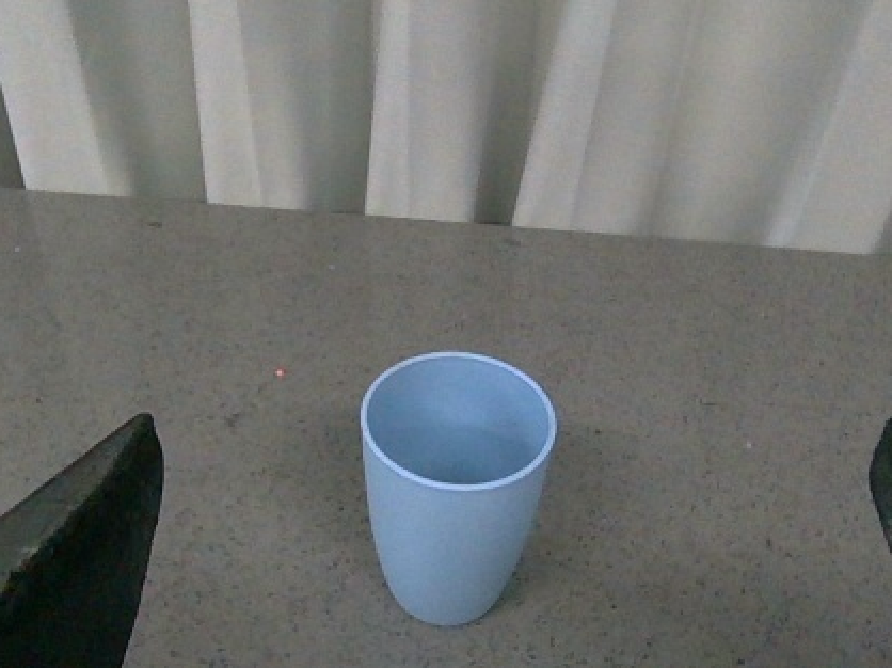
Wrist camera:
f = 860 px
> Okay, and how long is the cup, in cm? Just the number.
11.5
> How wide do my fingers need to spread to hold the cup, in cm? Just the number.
6.6
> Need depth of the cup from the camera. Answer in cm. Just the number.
38.5
